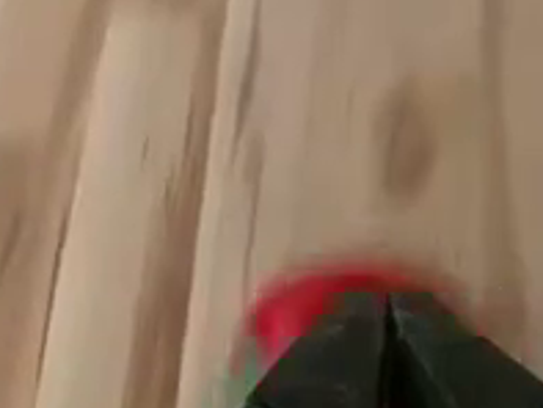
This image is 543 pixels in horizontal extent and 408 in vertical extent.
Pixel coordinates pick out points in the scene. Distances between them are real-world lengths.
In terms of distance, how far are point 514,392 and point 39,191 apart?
24.5 centimetres

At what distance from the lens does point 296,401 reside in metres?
0.07

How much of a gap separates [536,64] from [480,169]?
0.04 metres

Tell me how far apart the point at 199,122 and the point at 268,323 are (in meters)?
0.08

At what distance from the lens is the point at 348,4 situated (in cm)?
30.6

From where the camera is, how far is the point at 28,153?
0.31 m

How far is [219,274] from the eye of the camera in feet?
0.90

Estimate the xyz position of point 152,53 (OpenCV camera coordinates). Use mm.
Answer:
(-41, -53, 314)

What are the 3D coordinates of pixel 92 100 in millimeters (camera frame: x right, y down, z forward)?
(-62, -36, 311)

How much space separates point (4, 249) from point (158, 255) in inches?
2.08

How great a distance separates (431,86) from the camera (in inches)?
11.27

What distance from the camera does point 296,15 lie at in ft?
1.01

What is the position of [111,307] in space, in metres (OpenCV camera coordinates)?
(-0.049, 0.031, 0.277)

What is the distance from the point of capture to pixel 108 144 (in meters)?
0.30

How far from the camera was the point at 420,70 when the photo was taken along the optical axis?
0.29 m

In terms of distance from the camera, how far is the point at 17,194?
30.2cm

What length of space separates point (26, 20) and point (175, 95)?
7.1cm
